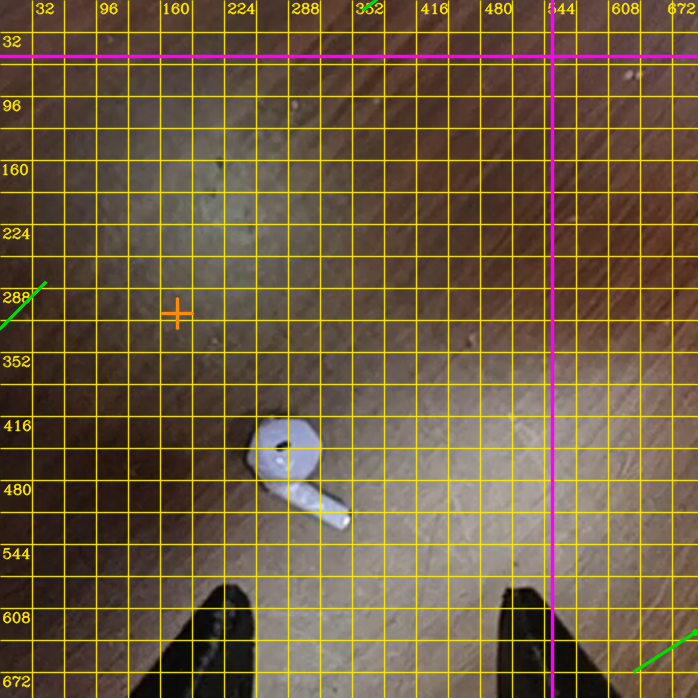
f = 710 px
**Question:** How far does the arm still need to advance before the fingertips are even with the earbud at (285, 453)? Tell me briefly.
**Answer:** Approximately 2.5 inches.

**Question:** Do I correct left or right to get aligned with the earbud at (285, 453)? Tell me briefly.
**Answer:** My answer: left.

